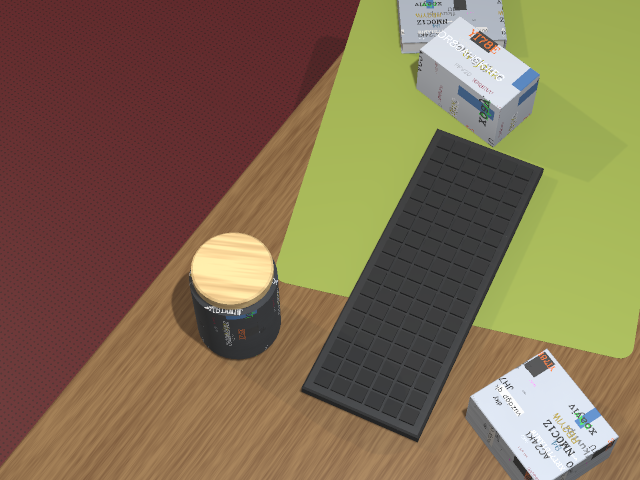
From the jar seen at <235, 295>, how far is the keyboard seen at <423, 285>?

about 0.23 m

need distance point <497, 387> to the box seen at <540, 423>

about 0.05 m

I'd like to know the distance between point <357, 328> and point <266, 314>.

about 0.11 m

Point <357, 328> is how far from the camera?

about 1.38 m

